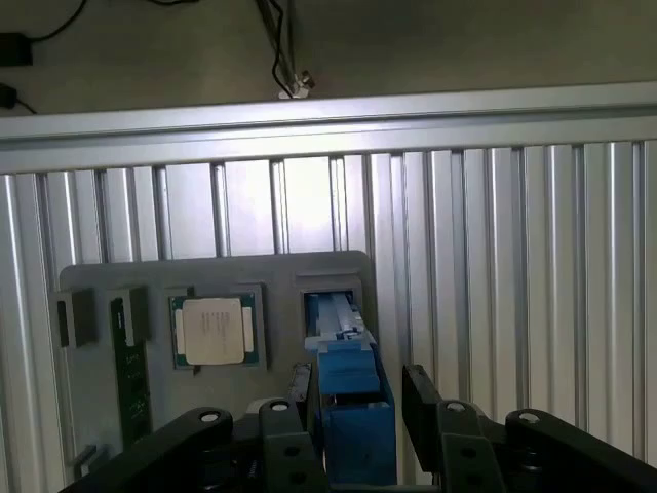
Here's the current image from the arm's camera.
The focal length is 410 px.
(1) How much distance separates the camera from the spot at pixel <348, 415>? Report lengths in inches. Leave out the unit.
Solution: 4.4
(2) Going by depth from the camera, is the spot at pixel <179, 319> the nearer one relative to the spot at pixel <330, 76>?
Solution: yes
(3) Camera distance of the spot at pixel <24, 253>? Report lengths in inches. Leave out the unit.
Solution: 10.6
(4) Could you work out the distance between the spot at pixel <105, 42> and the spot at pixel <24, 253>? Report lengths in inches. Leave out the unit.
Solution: 41.2
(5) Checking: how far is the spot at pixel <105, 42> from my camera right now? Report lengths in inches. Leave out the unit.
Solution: 42.0
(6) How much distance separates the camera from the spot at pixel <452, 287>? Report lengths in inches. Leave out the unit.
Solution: 10.6
